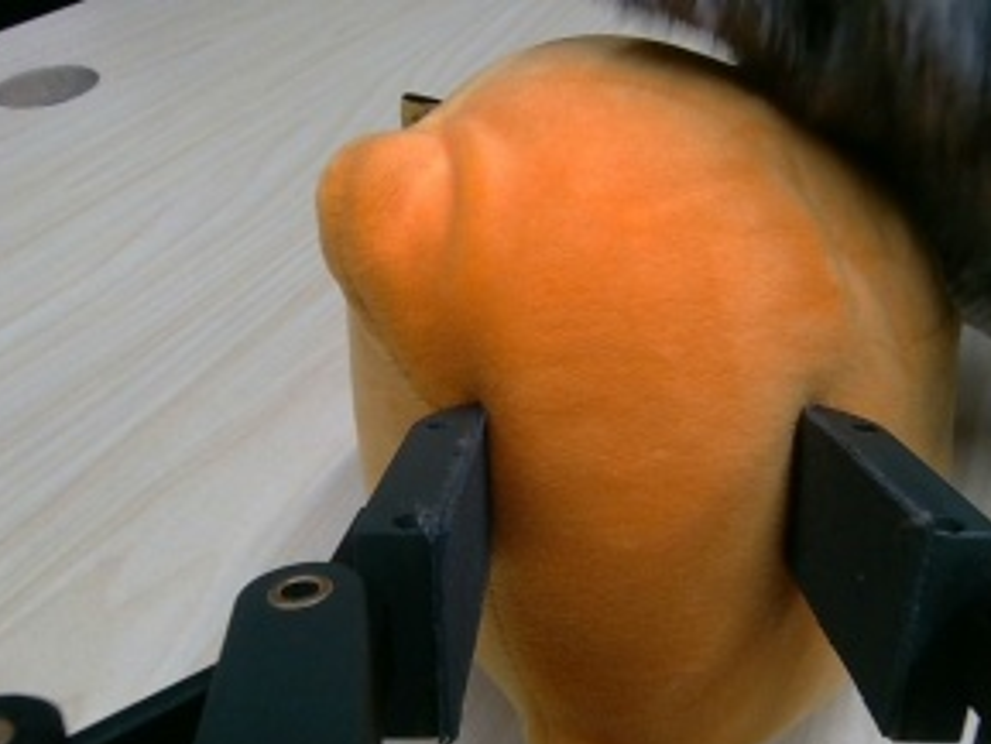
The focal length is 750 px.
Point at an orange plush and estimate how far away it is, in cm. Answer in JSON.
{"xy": [629, 269], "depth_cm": 9.0}
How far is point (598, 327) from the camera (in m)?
0.09
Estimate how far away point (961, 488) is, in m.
0.21
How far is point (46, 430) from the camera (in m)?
0.22
